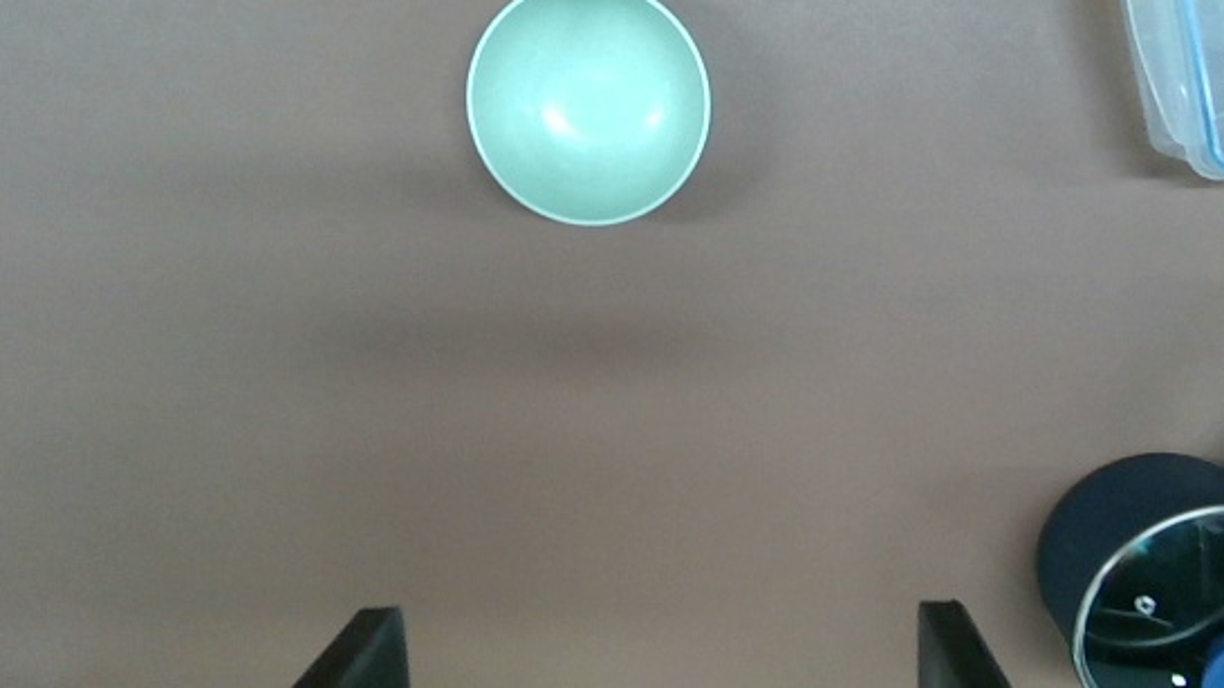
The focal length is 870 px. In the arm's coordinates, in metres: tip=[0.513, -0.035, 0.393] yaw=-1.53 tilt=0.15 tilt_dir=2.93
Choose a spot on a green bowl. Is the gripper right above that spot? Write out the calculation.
Green bowl: pixel (590, 95)
Spot straight below the gripper: (722, 232)
Gap right in the image ≈ -0.080 m
Gap up in the image ≈ 0.085 m
Image right, in the arm's axes = (cos(yaw), sin(yaw)) = (cos(-1.53), sin(-1.53)) = (0.041, -0.999)
Image up, in the arm's axes = (-sin(yaw), cos(yaw)) = (0.999, 0.041)
Move = gap right · image right + gap up · image up = -0.080 · (0.041, -0.999) + 0.085 · (0.999, 0.041) = (0.082, 0.083) m
Goal = tip + move = (0.513, -0.035) + (0.082, 0.083) = (0.595, 0.048) m
Length of the move = √(0.082² + 0.083²) = 0.117 m
Lined up (within 0.02 m)? 0.117 ≥ 0.02, so no
